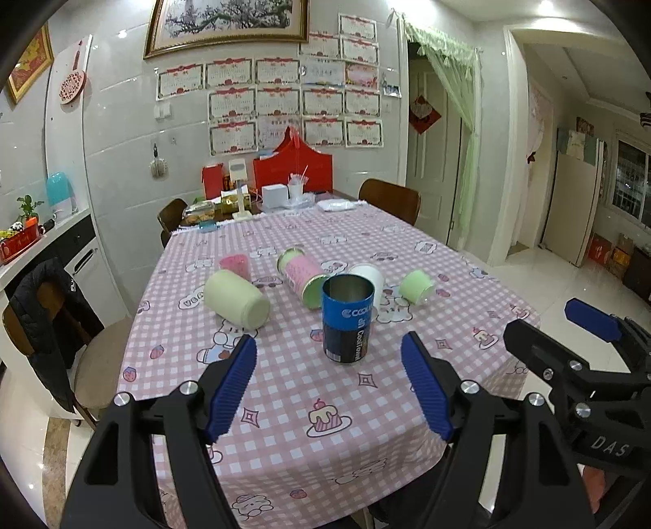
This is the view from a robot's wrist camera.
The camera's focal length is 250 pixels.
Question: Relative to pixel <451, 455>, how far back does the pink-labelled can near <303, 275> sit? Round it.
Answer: Around 39cm.

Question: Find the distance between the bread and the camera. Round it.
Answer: No bread in view, so I can't say.

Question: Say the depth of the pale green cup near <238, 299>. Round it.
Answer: Around 37cm.

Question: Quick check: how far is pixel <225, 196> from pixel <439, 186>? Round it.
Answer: Around 211cm.

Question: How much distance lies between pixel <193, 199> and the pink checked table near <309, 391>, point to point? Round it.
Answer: Around 135cm.

